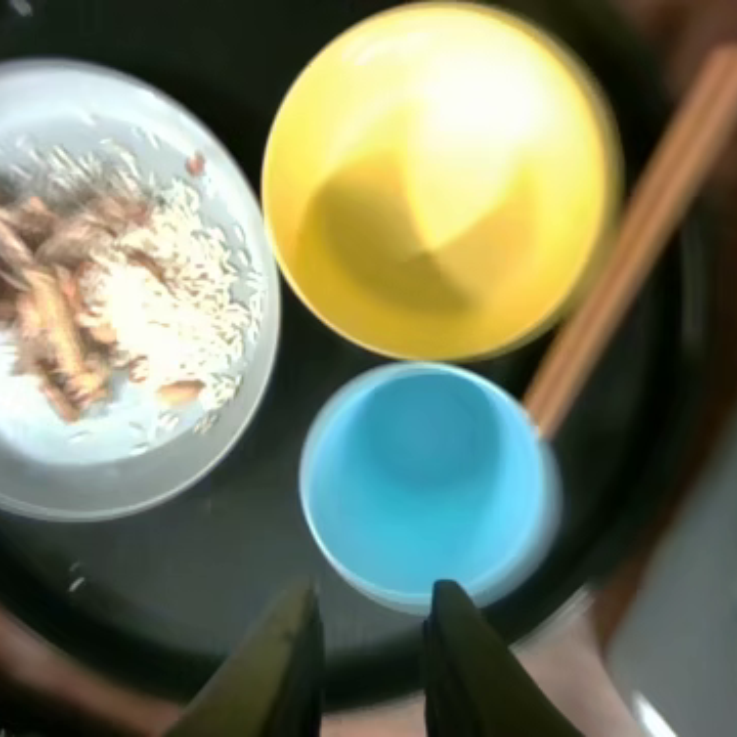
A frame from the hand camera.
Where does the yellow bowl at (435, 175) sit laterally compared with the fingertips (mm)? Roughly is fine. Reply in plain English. The off-center distance of the yellow bowl at (435, 175) from the gripper centerline is 26 millimeters to the right.
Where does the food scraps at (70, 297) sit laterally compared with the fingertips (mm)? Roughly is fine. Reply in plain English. The off-center distance of the food scraps at (70, 297) from the gripper centerline is 125 millimeters to the left.
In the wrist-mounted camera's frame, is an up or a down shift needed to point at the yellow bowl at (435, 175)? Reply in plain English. Pointing the TCP at the yellow bowl at (435, 175) means moving it in the image up.
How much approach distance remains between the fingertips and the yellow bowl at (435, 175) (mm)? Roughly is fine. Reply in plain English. The forward distance from the fingertips along the gripper's axis to the yellow bowl at (435, 175) is 211 millimeters.
